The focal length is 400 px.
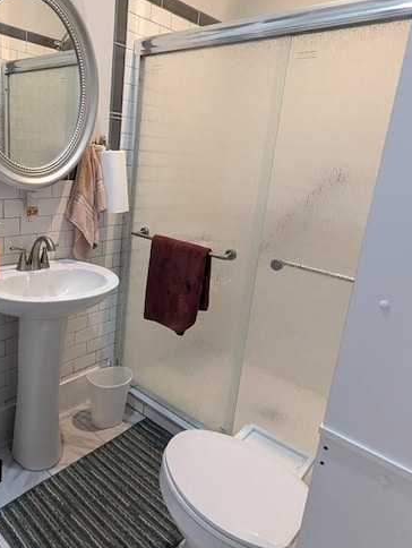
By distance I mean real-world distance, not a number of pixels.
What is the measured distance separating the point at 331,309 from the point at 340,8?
1067 mm

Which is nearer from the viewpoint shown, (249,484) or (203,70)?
(249,484)

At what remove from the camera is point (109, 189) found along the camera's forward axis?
1.75 metres

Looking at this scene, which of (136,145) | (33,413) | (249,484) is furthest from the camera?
(136,145)

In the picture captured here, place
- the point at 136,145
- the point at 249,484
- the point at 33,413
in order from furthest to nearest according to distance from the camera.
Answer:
the point at 136,145 → the point at 33,413 → the point at 249,484

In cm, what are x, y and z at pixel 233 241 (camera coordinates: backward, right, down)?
(-180, 11, -15)

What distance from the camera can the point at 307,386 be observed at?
5.88ft

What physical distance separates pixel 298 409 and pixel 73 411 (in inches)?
44.2

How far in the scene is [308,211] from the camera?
1628 millimetres

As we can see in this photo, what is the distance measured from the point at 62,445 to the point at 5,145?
1.35 metres

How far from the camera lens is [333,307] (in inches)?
65.7

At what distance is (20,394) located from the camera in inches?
63.0

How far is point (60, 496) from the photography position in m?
1.56

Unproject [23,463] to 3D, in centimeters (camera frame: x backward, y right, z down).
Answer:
(-165, -78, 80)

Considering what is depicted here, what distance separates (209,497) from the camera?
1.14 meters

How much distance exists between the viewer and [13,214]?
1510 mm

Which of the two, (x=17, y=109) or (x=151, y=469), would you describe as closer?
(x=17, y=109)

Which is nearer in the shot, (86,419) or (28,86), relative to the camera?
(28,86)

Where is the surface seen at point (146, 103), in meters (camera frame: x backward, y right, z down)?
(-1.89, -0.30, -0.84)

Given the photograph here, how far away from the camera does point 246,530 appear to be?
1.07 m

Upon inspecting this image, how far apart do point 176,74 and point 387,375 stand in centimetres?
166

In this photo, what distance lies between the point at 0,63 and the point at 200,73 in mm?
842

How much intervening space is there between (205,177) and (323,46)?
0.67 metres
